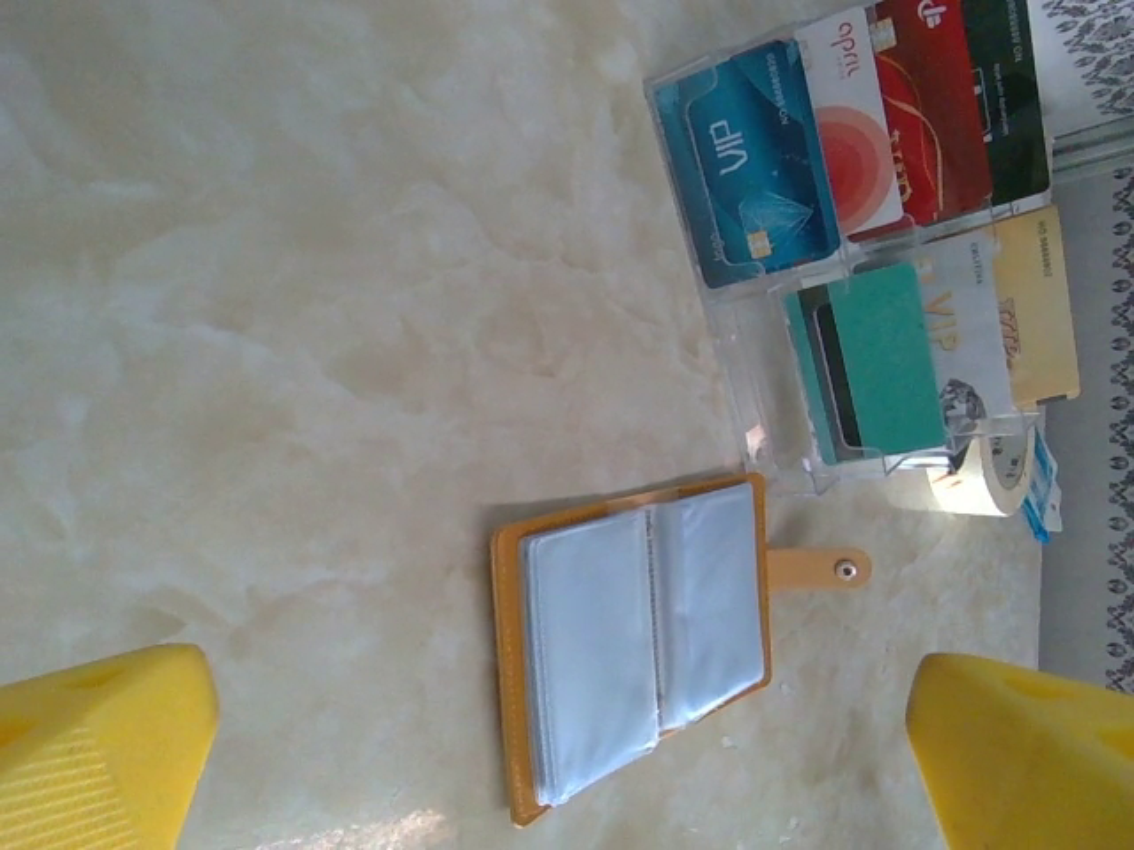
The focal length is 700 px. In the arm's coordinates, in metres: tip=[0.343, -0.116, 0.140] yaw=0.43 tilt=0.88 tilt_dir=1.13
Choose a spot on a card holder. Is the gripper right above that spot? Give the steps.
Card holder: pixel (629, 638)
Where the gripper would land: (243, 579)
Offset right in the picture ~ 0.142 m
Offset up in the picture ~ -0.034 m
Picture right, in the arm's axes = (cos(yaw), sin(yaw)) = (cos(0.43), sin(0.43)) = (0.909, 0.417)
Picture up, in the arm's axes = (-sin(yaw), cos(yaw)) = (-0.417, 0.909)
Move = offset right * picture right + offset up * picture up = 0.142 * (0.909, 0.417) + (-0.034) * (-0.417, 0.909) = (0.143, 0.028) m
Target = tip + move = (0.343, -0.116) + (0.143, 0.028) = (0.486, -0.088) m
Length of the move = sqrt(0.143**2 + 0.028**2) = 0.146 m
Lined up (within 0.02 m)? 0.146 >= 0.02, so no
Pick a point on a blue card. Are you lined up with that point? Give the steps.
Blue card: pixel (753, 160)
Where the gripper would land: (243, 579)
Offset right in the picture ~ 0.182 m
Offset up in the picture ~ 0.160 m
Picture right, in the arm's axes = (cos(yaw), sin(yaw)) = (cos(0.43), sin(0.43)) = (0.909, 0.417)
Picture up, in the arm's axes = (-sin(yaw), cos(yaw)) = (-0.417, 0.909)
Move = offset right * picture right + offset up * picture up = 0.182 * (0.909, 0.417) + 0.160 * (-0.417, 0.909) = (0.099, 0.221) m
Target = tip + move = (0.343, -0.116) + (0.099, 0.221) = (0.442, 0.105) m
Length of the move = sqrt(0.099**2 + 0.221**2) = 0.242 m
Lined up (within 0.02 m)? 0.242 >= 0.02, so no
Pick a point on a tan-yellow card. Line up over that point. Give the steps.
Tan-yellow card: pixel (1035, 301)
Where the gripper would land: (243, 579)
Offset right in the picture ~ 0.298 m
Offset up in the picture ~ 0.108 m
Picture right, in the arm's axes = (cos(yaw), sin(yaw)) = (cos(0.43), sin(0.43)) = (0.909, 0.417)
Picture up, in the arm's axes = (-sin(yaw), cos(yaw)) = (-0.417, 0.909)
Move = offset right * picture right + offset up * picture up = 0.298 * (0.909, 0.417) + 0.108 * (-0.417, 0.909) = (0.226, 0.222) m
Target = tip + move = (0.343, -0.116) + (0.226, 0.222) = (0.569, 0.106) m
Length of the move = sqrt(0.226**2 + 0.222**2) = 0.317 m
Lined up already (within 0.02 m)? 0.317 >= 0.02, so no
